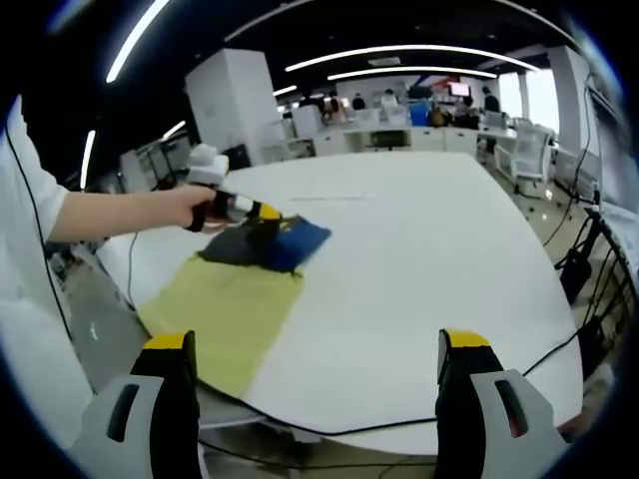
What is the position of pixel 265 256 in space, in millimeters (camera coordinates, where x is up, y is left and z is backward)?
(-37, 110, -446)

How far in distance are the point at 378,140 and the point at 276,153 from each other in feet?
5.611

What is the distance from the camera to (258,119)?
2.855 metres

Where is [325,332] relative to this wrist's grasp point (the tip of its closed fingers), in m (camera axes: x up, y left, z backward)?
(-0.073, -0.002, -0.146)

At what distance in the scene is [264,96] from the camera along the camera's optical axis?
112.83 inches

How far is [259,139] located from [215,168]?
3.074 metres

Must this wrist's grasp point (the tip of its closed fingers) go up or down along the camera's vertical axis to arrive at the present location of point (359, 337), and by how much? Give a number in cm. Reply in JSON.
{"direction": "down", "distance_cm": 7.4}

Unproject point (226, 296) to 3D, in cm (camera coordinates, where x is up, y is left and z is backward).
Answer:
(-10.9, 17.3, -37.1)

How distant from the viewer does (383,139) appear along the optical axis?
3018 mm

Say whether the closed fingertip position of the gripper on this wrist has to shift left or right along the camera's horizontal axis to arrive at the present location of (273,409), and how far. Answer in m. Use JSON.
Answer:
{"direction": "left", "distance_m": 0.062}

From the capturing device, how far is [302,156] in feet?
12.281

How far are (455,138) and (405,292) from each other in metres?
2.321

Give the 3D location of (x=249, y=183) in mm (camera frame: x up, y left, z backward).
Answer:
(308, 362, -1078)

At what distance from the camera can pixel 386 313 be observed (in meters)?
0.275

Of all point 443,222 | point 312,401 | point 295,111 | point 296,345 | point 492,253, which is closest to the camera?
point 312,401

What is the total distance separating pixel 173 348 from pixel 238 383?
0.645 ft

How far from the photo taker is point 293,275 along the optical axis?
38.3 centimetres

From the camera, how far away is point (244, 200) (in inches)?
13.24

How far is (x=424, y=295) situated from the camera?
0.923 feet

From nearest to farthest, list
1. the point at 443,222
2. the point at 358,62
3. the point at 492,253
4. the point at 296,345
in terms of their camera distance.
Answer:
the point at 296,345
the point at 492,253
the point at 443,222
the point at 358,62

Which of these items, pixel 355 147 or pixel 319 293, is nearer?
pixel 319 293

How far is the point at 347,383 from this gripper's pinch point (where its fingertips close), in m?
0.139

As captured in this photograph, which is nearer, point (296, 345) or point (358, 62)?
point (296, 345)

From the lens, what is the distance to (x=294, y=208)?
0.648 meters

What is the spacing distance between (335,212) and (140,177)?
7838 mm

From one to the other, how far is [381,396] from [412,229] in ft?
1.134
